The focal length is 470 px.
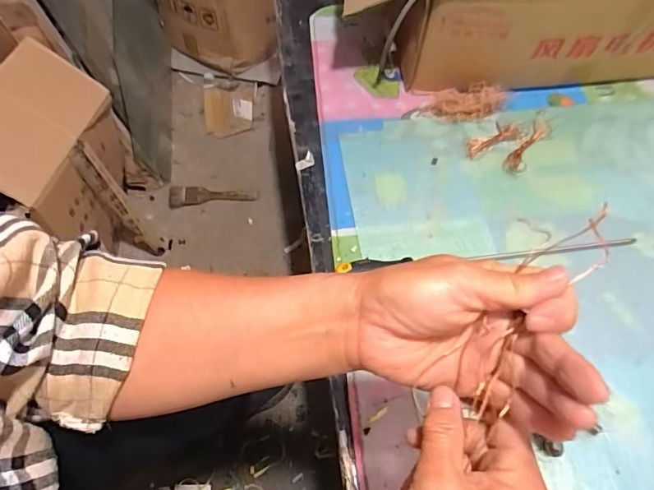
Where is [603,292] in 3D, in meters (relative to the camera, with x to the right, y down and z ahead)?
(0.335, 0.057, 0.564)

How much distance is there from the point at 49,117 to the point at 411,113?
1.762ft

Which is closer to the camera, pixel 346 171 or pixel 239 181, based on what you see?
pixel 346 171

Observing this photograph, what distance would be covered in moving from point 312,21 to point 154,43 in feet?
1.500

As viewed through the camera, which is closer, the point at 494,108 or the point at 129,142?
the point at 494,108

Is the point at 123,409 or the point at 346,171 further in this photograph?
the point at 346,171

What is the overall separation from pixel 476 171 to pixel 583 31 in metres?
0.245

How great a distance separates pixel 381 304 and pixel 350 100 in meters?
0.573

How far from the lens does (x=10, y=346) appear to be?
0.800 feet

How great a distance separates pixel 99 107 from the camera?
2.404 feet

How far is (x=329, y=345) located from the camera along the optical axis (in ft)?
0.896

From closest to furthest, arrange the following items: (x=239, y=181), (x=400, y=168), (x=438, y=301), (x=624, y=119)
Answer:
(x=438, y=301) → (x=400, y=168) → (x=624, y=119) → (x=239, y=181)

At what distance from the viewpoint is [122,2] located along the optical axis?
3.547 ft

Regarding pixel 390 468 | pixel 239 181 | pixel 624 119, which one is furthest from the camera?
pixel 239 181

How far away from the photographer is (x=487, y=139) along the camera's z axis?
702mm

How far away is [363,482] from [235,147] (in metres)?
0.840

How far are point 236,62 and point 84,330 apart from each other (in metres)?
1.079

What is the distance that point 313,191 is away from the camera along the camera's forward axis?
2.188 ft

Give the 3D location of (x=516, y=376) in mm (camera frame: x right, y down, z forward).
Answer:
(101, 70, 248)

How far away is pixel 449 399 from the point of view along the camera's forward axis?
0.268 meters

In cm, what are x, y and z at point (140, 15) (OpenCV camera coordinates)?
(-44.2, -54.5, 110.6)

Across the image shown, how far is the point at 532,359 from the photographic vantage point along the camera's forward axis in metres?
0.241

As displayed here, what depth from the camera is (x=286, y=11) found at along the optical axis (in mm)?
894
